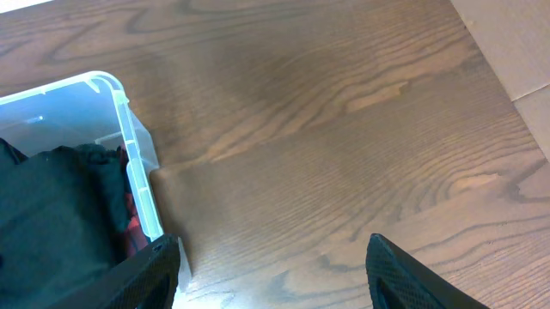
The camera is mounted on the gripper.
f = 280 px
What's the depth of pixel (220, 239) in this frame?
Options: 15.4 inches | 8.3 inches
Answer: 15.4 inches
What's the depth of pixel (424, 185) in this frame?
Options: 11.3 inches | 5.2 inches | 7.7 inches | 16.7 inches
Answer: 16.7 inches
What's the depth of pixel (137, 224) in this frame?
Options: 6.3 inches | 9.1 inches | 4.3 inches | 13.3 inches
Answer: 13.3 inches
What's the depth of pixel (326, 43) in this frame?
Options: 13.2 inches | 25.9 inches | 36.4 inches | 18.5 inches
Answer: 18.5 inches
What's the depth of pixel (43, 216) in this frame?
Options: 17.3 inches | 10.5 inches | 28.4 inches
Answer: 10.5 inches
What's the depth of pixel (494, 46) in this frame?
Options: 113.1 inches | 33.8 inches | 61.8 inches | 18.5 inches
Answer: 18.5 inches
